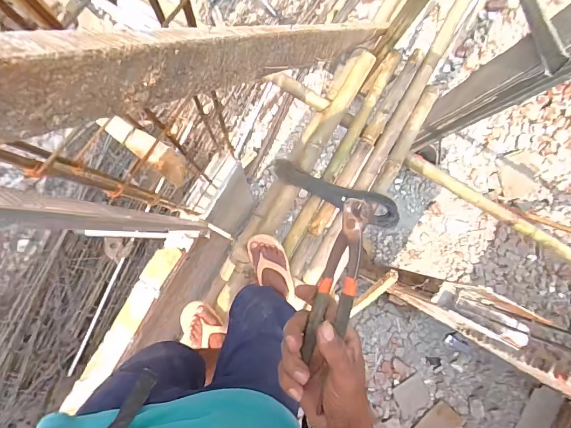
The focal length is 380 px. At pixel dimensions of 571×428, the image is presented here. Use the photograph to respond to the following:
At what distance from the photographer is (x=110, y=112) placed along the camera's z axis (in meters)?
0.245

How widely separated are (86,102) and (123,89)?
0.095ft

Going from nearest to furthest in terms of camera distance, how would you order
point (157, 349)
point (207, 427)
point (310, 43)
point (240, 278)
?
point (207, 427), point (310, 43), point (157, 349), point (240, 278)

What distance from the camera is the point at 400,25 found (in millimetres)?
1100

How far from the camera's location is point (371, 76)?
136.4 centimetres

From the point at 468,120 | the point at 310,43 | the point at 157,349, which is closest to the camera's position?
the point at 310,43

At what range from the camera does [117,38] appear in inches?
8.75

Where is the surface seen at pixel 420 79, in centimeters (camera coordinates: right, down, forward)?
(47.0, -46.6, 128.5)

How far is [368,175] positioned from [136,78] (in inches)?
43.74

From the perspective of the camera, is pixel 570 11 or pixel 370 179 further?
pixel 570 11

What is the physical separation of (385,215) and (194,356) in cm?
72.6

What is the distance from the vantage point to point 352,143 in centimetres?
128.0

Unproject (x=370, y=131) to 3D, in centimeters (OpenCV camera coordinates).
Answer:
(29.0, -28.2, 127.3)

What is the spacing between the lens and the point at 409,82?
4.215 ft

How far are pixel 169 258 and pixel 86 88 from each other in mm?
1136

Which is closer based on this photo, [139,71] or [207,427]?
[139,71]

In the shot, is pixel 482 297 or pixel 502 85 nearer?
pixel 482 297

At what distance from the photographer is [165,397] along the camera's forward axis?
56.8cm

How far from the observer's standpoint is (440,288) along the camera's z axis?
1.393 m

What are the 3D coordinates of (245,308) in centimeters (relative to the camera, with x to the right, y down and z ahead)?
(-7.8, 18.5, 75.1)

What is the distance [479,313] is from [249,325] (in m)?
1.000

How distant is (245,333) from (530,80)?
61.11 inches

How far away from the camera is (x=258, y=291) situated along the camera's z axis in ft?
2.518
